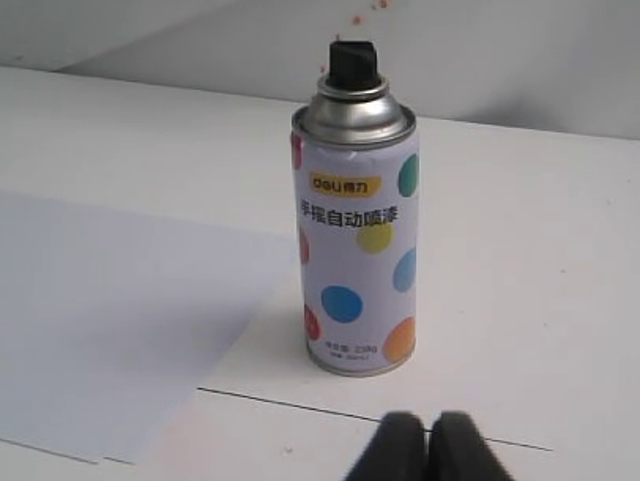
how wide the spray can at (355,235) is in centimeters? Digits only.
6
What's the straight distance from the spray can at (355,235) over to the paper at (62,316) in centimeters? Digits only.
20
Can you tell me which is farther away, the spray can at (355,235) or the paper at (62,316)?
paper
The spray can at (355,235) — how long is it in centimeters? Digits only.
17
